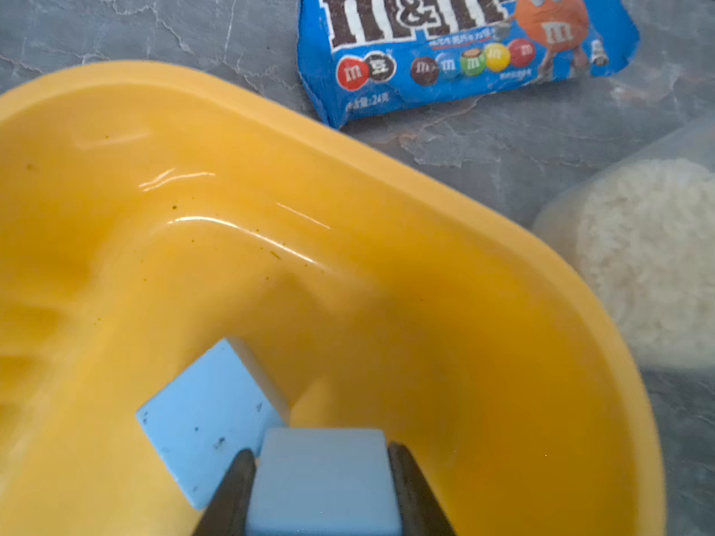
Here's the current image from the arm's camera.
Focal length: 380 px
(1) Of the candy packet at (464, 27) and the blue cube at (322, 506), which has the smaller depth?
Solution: blue cube
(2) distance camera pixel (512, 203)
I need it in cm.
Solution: 15.8
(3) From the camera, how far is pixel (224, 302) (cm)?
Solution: 13.3
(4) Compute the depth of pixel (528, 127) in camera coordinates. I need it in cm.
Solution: 16.5
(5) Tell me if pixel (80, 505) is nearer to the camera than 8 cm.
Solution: no
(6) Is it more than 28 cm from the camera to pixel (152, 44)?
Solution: no
